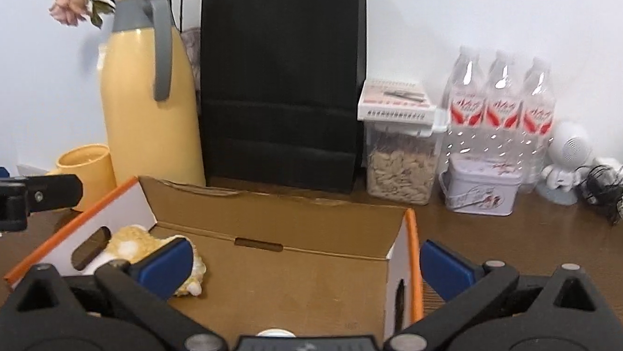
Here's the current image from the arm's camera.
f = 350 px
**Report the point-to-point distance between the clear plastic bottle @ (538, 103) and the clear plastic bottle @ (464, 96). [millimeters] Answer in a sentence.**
The distance of the clear plastic bottle @ (538, 103) from the clear plastic bottle @ (464, 96) is about 130 mm.

